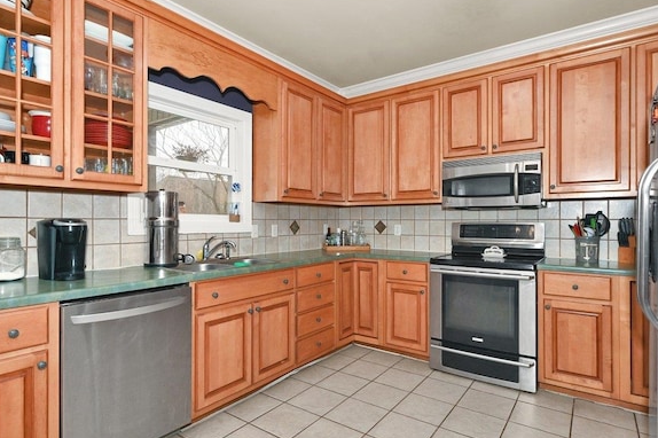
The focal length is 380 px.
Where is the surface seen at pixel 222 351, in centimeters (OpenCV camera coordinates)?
(-64, 80, 224)

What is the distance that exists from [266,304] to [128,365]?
0.94 m

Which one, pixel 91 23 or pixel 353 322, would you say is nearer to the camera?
pixel 91 23

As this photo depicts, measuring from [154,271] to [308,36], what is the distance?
1.89m

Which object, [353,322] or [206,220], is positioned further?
[353,322]

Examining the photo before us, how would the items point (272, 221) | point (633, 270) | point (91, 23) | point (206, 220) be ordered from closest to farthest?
point (91, 23) < point (633, 270) < point (206, 220) < point (272, 221)

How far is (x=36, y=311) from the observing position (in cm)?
149

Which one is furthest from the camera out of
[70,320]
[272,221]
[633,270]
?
[272,221]

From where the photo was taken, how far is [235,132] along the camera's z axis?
10.3ft

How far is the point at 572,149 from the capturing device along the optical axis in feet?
8.72

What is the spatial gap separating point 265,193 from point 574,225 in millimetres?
2417

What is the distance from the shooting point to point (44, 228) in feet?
6.03

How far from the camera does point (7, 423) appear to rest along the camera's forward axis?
1417 millimetres

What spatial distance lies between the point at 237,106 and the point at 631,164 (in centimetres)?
285

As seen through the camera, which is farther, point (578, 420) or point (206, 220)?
point (206, 220)

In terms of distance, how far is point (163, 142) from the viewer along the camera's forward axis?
265cm

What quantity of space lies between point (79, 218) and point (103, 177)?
14.8 inches

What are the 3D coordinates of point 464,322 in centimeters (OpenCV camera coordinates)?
(102, 78, 280)

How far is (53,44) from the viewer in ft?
5.89

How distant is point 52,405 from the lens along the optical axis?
152 centimetres

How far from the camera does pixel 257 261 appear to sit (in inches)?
105

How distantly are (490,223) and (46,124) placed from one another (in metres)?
3.07

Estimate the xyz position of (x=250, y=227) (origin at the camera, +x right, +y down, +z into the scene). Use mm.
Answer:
(-663, 75, 3165)
